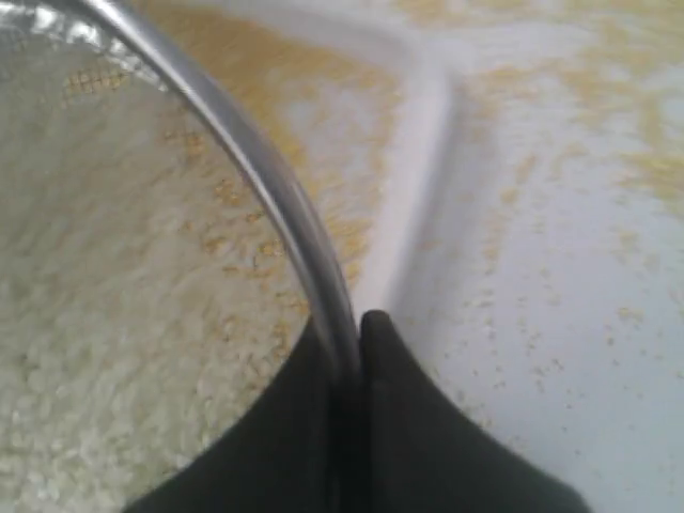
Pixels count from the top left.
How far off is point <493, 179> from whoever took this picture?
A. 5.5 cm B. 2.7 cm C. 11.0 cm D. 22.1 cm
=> D
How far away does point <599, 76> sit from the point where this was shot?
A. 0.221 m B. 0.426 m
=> A
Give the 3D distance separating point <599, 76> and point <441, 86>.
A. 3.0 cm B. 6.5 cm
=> B
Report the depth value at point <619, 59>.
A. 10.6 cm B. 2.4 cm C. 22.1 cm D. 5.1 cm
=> C
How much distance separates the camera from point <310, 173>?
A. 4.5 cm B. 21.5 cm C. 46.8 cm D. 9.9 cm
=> B
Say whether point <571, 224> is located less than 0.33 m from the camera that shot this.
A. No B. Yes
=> B
